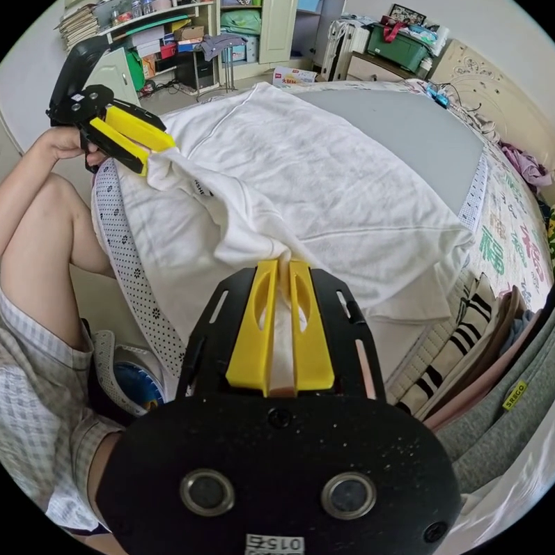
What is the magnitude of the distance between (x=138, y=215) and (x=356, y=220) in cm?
35.0

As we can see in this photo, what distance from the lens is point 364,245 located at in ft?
0.868

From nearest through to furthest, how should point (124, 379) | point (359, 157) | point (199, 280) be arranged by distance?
point (199, 280) → point (359, 157) → point (124, 379)

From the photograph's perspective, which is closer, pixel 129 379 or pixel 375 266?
pixel 375 266

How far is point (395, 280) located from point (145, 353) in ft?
3.592

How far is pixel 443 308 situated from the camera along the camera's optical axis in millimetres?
236

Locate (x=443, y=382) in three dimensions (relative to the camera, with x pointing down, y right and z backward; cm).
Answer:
(18.4, 28.0, -23.4)

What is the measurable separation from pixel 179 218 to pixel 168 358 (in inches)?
7.98

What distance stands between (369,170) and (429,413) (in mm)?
439

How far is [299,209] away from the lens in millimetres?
277

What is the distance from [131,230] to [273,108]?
1.366 ft

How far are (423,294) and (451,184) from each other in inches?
17.10

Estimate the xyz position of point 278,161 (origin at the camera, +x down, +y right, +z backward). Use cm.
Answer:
(-20.0, 0.0, -30.5)

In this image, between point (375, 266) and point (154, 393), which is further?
point (154, 393)

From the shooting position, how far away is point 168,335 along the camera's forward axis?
0.244m

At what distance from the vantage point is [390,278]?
25.3 cm

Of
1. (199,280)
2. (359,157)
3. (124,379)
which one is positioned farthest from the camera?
(124,379)

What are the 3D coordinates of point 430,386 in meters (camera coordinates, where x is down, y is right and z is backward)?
(0.184, 0.249, -0.235)

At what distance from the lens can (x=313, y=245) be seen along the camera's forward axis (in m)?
0.262

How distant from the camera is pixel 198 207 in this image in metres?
0.271

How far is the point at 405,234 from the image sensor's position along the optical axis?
0.273 metres

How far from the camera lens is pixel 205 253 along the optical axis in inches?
9.93
